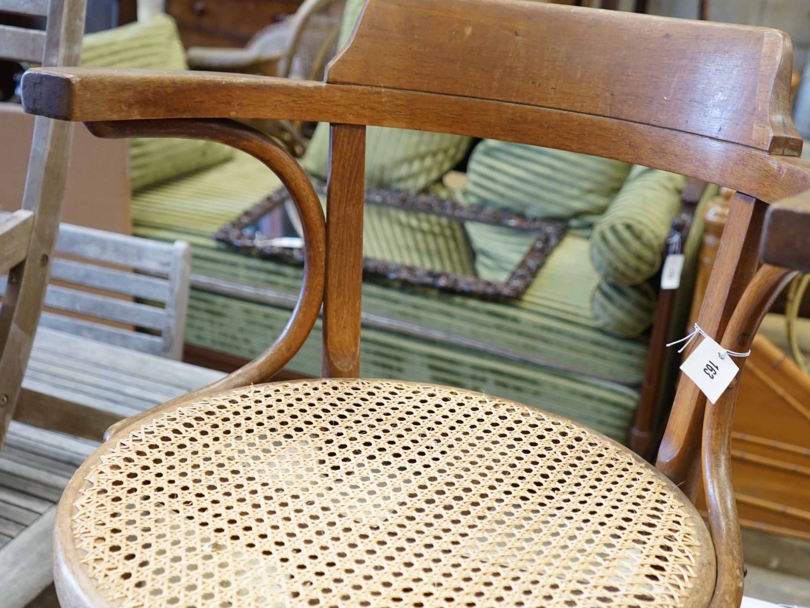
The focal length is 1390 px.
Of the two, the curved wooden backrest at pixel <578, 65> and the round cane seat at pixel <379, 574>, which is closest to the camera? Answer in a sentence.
Out of the curved wooden backrest at pixel <578, 65> and the round cane seat at pixel <379, 574>, closest to the camera is the round cane seat.
